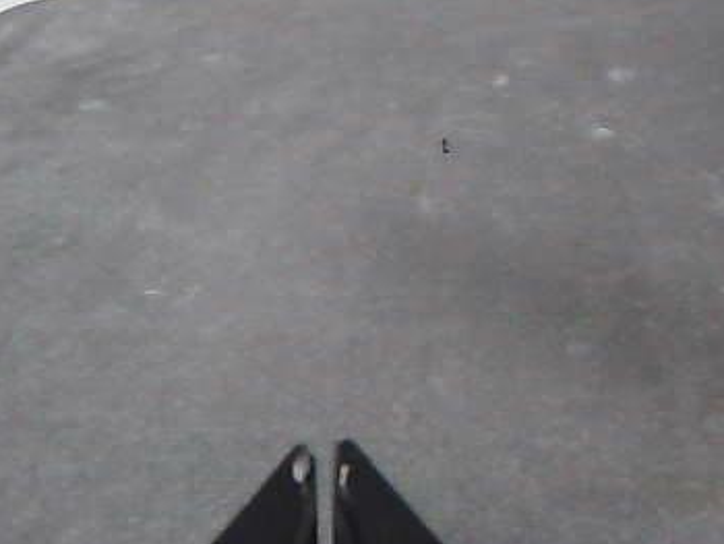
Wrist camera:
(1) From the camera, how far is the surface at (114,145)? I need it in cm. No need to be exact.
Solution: 49 centimeters
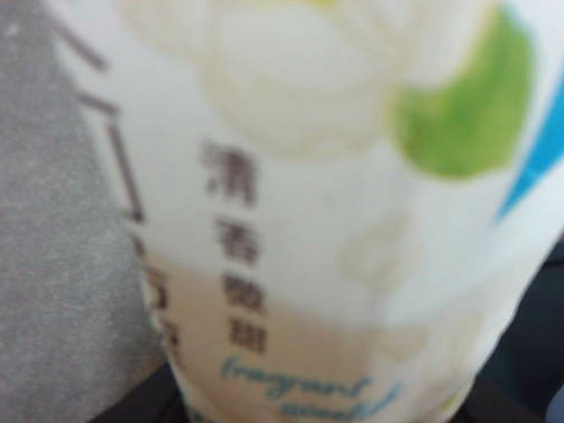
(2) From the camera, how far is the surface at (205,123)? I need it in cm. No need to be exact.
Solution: 5 centimeters
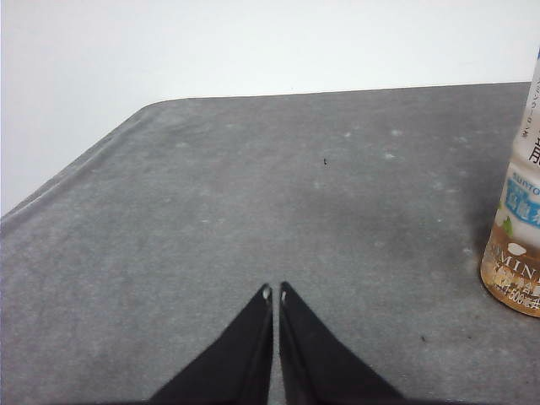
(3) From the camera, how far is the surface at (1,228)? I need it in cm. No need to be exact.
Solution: 39 centimeters
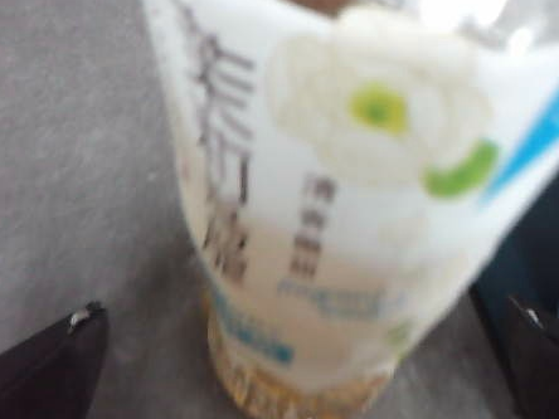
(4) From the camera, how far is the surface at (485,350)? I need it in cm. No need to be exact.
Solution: 21 centimeters
